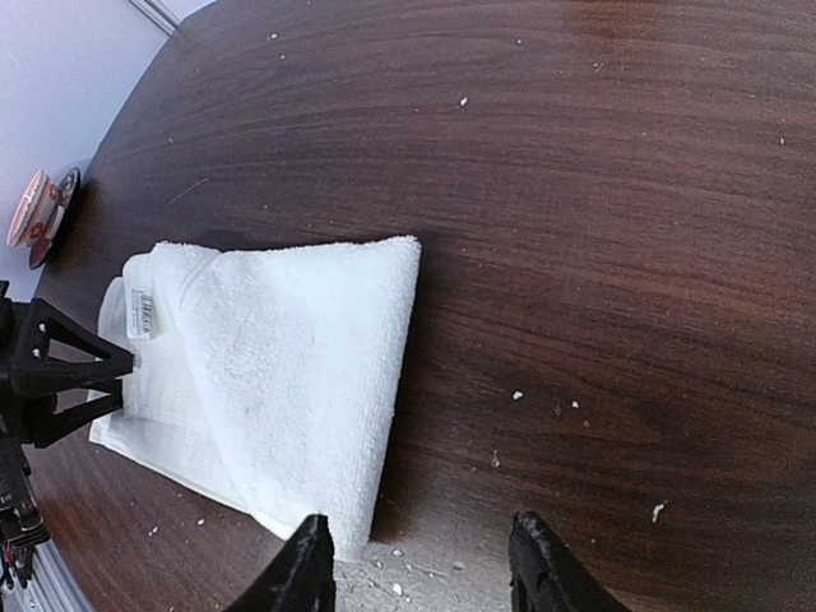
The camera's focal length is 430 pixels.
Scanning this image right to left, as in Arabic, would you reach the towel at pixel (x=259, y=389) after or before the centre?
after
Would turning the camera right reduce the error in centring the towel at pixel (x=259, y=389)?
no
